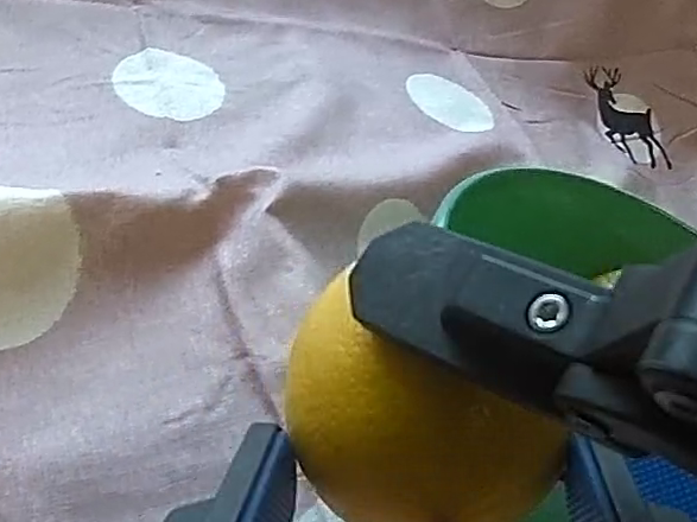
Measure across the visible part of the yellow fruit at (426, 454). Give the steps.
True size ~ 4.5 cm
Edges: (290, 356), (518, 520)
Apparent size = sqrt((518 - 290)**2 + (520 - 356)**2) = 281 px
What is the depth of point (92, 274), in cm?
25.4
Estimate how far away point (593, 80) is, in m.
0.62
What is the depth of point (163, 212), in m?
0.27
